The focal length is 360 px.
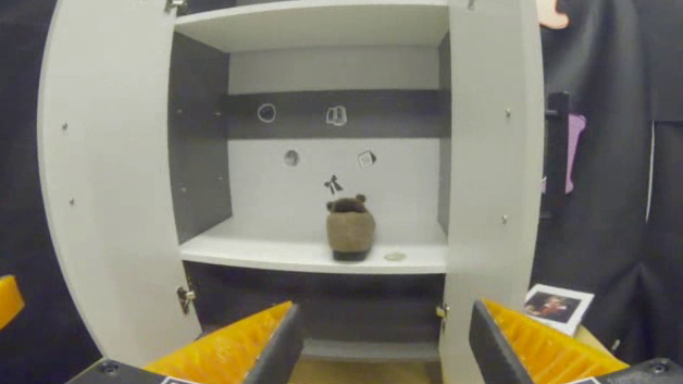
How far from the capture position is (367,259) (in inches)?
22.27

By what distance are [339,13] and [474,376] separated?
0.620m

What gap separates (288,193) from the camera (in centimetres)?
81.8

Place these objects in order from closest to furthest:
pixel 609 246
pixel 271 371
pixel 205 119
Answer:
pixel 271 371 → pixel 205 119 → pixel 609 246

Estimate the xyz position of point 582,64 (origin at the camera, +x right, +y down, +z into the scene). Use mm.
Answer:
(770, -461, 858)

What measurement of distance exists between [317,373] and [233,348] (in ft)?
2.169

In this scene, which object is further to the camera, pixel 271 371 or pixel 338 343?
pixel 338 343

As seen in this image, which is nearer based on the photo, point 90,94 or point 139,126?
point 90,94

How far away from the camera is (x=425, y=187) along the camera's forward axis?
2.539 ft

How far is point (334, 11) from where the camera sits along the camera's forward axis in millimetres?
483

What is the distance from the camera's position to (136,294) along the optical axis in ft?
1.403

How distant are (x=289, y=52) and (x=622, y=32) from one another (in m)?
1.096

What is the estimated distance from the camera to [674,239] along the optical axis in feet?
2.299

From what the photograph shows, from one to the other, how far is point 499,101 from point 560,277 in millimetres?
1011

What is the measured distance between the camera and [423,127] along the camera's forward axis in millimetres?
750

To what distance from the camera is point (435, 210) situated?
0.779 m

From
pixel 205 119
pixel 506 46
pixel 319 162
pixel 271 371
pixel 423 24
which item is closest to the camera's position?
pixel 271 371

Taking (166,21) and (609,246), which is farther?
(609,246)

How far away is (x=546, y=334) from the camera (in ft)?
0.331

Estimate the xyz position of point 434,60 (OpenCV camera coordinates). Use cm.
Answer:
(20.5, -33.6, 71.5)

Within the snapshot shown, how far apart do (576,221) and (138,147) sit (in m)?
1.176

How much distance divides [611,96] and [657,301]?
81.8 cm

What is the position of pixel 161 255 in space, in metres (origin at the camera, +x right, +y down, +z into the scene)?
(-0.296, 0.120, 0.509)
